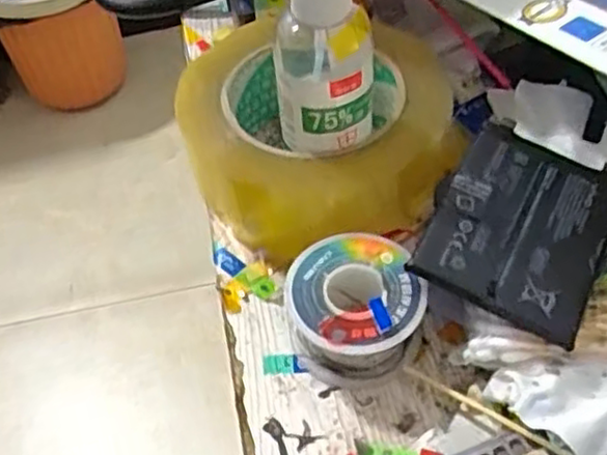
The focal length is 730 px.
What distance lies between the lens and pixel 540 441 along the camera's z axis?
0.856 ft

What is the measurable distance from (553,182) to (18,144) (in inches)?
54.04

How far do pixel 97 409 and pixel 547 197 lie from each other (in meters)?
0.959

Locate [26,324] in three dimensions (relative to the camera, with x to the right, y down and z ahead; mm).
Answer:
(-453, 160, 1187)

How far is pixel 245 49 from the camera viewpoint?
1.156 feet

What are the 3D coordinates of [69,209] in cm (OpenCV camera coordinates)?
(-44.1, -3.3, 136.1)

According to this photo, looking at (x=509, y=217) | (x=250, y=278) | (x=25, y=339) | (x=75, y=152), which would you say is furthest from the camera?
(x=75, y=152)

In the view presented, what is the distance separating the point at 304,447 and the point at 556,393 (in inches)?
3.70

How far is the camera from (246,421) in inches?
11.11

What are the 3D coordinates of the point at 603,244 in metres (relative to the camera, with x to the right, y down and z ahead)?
(0.118, 0.007, 0.288)

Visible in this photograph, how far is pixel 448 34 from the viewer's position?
0.406 metres

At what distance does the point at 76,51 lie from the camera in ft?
4.586

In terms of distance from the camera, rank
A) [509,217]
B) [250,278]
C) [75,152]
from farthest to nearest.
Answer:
1. [75,152]
2. [250,278]
3. [509,217]

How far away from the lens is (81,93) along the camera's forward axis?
149.4 cm

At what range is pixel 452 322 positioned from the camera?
303 millimetres

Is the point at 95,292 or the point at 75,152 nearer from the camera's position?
the point at 95,292

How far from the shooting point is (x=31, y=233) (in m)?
1.322

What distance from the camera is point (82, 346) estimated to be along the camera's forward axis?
1179 mm

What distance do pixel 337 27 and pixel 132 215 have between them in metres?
1.144

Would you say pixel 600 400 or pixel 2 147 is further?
pixel 2 147

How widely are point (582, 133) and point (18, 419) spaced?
102.4cm

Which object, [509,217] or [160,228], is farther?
[160,228]

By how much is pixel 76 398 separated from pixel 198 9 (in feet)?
2.732
